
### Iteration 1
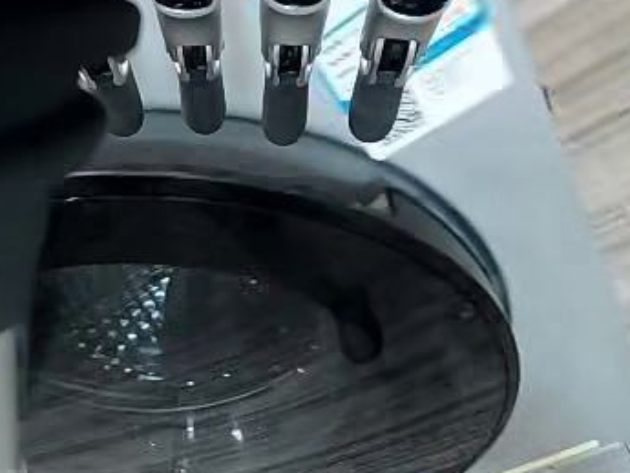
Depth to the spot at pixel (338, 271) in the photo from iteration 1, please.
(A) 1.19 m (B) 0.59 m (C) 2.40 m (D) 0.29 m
D

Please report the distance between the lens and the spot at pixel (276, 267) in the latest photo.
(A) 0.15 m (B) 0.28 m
B


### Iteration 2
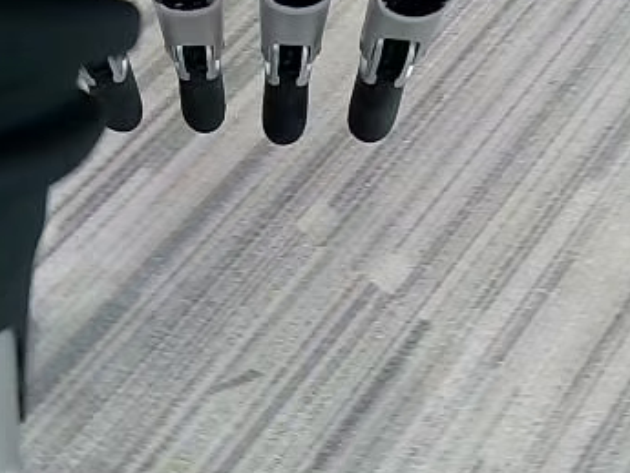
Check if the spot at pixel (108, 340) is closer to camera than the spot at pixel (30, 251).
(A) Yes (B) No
B

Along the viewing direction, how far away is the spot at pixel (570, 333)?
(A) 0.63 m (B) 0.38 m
A

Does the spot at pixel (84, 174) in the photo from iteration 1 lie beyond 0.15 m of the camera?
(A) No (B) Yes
B

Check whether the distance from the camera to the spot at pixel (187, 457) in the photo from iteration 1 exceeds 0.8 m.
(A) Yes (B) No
B

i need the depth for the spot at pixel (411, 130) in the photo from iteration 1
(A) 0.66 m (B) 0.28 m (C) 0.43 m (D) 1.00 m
B

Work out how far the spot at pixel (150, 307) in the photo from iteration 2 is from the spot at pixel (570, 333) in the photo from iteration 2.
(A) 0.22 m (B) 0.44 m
B

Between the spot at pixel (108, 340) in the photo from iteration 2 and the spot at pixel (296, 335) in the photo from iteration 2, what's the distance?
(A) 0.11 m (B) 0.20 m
B

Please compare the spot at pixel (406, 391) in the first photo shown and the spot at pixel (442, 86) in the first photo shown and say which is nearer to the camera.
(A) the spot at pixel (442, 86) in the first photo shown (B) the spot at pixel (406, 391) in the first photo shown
A

